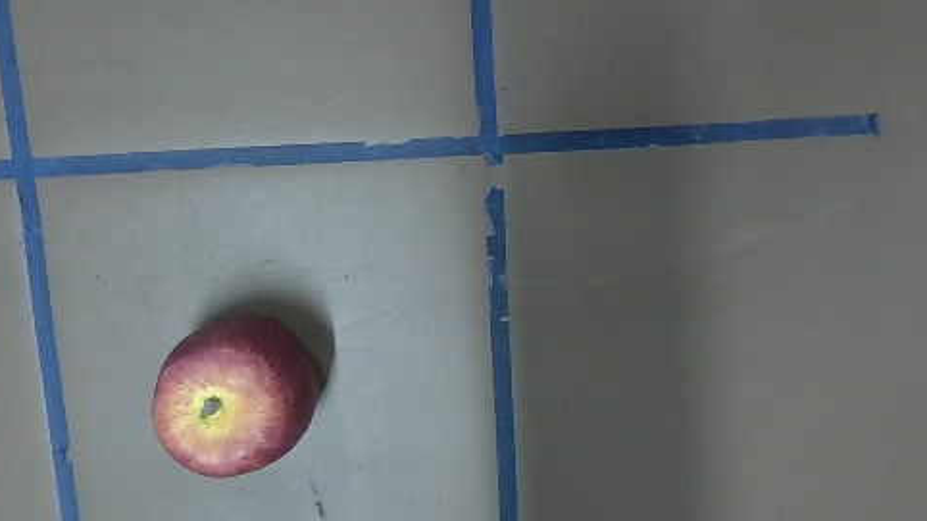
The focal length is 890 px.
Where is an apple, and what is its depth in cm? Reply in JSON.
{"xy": [239, 383], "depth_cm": 41.2}
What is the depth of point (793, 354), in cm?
46.6
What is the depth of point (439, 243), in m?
0.46
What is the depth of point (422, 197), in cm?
45.6
